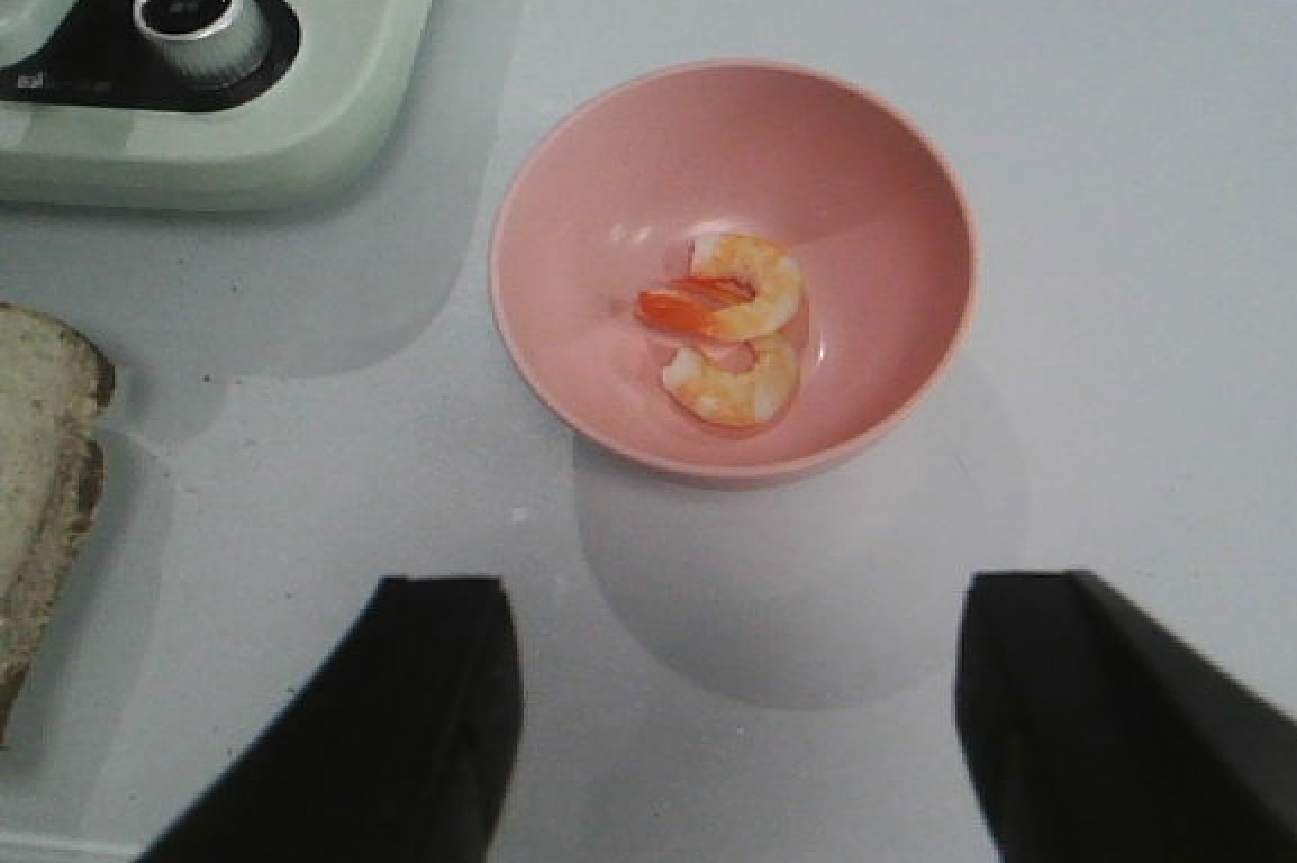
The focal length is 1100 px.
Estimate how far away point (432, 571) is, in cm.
32.7
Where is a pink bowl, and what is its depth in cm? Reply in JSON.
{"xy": [772, 149], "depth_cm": 34.8}
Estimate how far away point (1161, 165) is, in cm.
38.3
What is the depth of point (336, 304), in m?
0.370
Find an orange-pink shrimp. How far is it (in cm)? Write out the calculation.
Location: (742, 293)
Edges: (668, 287), (803, 287)
Size in the image = 803 - 668 = 135 px
Physical size ≈ 4.3 cm
Depth = focal length * physical size / size in the image = 1100 * 4.3 / 135 = 35.0 cm
